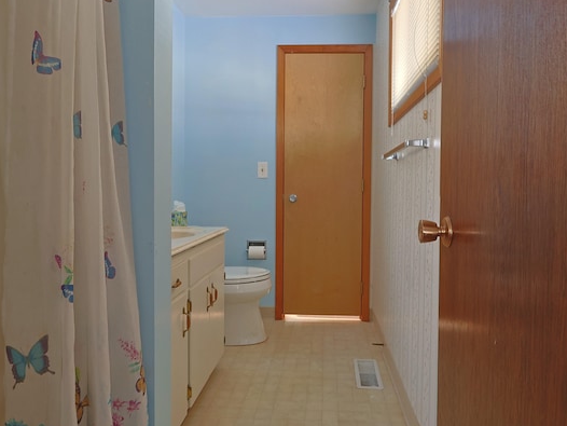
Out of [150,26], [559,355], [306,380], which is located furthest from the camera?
[306,380]

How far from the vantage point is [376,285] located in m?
3.09

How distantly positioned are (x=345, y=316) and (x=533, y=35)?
10.1ft

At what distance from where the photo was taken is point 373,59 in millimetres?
3205

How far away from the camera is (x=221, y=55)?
3.34 m

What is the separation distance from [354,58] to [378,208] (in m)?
1.18

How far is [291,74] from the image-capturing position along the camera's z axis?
329 cm

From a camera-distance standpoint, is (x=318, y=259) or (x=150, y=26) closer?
(x=150, y=26)

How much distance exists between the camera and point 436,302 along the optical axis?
1.44 metres

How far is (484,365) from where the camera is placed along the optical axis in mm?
641

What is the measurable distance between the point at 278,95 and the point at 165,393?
8.03ft

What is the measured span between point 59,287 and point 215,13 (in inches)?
112

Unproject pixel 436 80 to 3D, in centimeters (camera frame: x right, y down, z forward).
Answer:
(50, -44, 139)

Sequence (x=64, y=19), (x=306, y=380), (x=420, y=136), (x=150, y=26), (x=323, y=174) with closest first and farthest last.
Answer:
(x=64, y=19) → (x=150, y=26) → (x=420, y=136) → (x=306, y=380) → (x=323, y=174)

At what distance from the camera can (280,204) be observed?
334 cm

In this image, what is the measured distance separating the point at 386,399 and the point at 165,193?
151cm

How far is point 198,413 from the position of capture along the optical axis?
1993 millimetres

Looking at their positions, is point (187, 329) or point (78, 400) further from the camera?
point (187, 329)

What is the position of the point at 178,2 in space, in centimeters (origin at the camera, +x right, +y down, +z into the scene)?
(-75, -150, 307)

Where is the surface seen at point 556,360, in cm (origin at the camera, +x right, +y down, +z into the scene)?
(28, 15, 44)

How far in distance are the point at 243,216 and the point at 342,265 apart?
0.86m

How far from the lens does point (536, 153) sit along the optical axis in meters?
0.48

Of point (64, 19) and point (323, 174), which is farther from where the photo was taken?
point (323, 174)
